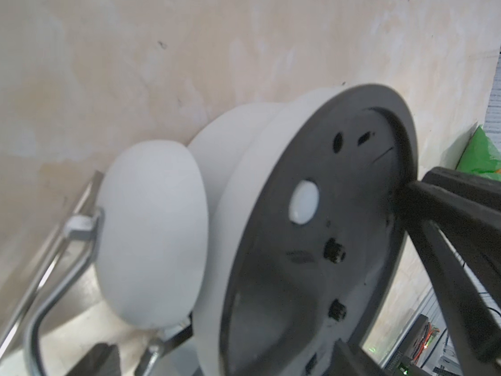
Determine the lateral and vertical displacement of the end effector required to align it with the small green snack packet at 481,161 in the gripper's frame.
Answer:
right 11.8 in, then down 1.9 in
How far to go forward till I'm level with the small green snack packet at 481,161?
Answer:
9.7 in
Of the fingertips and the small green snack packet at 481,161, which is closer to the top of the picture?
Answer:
the small green snack packet at 481,161
